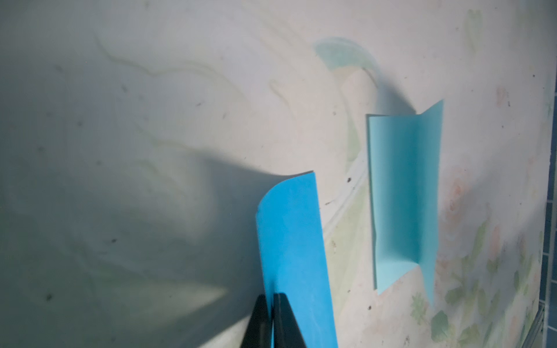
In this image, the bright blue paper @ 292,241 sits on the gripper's right.
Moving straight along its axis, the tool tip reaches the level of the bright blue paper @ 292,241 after 1.5 centimetres.
